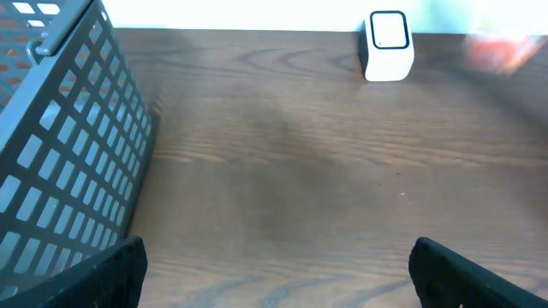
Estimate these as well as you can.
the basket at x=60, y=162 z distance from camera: 25.3 cm
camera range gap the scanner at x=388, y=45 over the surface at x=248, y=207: 8.3 cm
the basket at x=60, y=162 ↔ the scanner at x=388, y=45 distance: 53.6 cm
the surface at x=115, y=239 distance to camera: 37.0 cm
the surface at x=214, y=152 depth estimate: 48.7 cm
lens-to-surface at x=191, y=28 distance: 64.7 cm
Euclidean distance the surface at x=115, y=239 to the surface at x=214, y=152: 19.7 cm
